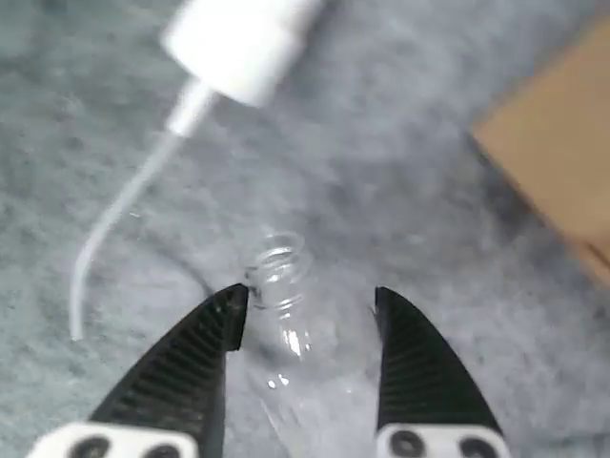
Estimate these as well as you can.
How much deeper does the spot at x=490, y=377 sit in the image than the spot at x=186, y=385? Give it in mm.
The gap is 69 millimeters.
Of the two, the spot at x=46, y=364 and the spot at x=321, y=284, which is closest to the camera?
Pretty sure it's the spot at x=321, y=284.
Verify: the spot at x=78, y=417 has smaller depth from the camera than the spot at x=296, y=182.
no
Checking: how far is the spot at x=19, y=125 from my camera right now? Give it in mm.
I'd say 113 millimeters.
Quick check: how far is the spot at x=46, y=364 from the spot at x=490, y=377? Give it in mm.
I'd say 163 millimeters.
